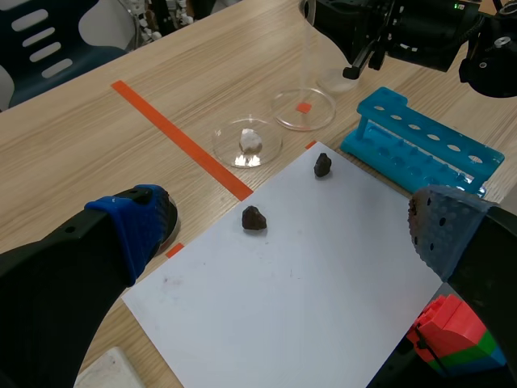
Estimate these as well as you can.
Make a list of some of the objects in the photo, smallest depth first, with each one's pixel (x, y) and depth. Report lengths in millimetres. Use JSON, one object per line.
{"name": "colorful plastic block", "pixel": [447, 325], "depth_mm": 257}
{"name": "white paper sheet", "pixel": [314, 279], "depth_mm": 315}
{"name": "dark brown rock", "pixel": [252, 219], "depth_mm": 335}
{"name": "dark brown rock", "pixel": [321, 168], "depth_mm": 378}
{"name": "blue test tube rack", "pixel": [416, 151], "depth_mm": 381}
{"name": "clear petri dish", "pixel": [249, 142], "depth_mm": 414}
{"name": "white rock", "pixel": [250, 141], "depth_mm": 415}
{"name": "clear petri dish", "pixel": [304, 109], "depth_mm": 462}
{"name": "dark blue chair", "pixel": [61, 23], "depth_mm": 995}

